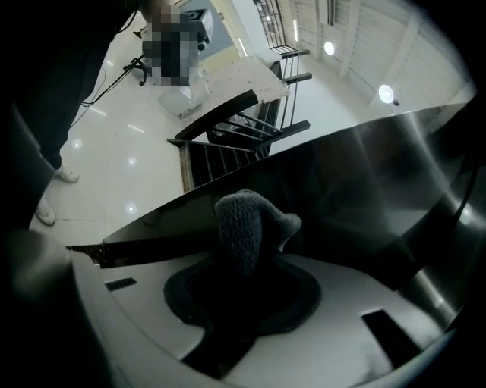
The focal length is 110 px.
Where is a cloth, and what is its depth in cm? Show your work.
Pixel: (244, 223)
Edge pixels: (223, 258), (270, 201)
Span in the image = √((270 − 223)² + (258 − 201)²) = 74 px
Real span ≈ 5.9 cm
Depth = focal length × real span ÷ span in the image = 110 × 5.9 ÷ 74 = 8.8 cm
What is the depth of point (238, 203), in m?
0.083
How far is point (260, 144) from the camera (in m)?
2.210
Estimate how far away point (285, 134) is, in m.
2.026
